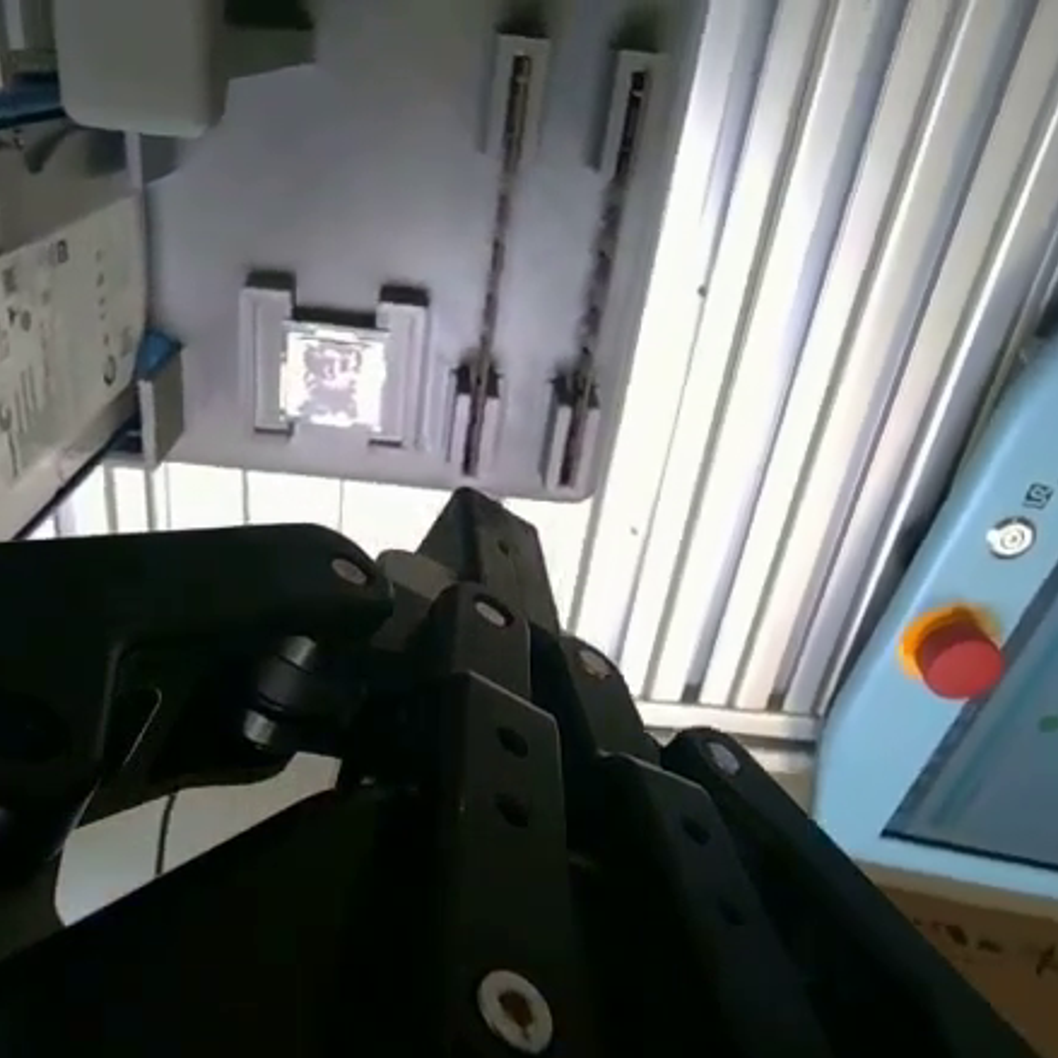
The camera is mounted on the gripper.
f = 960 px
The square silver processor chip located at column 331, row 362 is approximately 3.8 cm in width.
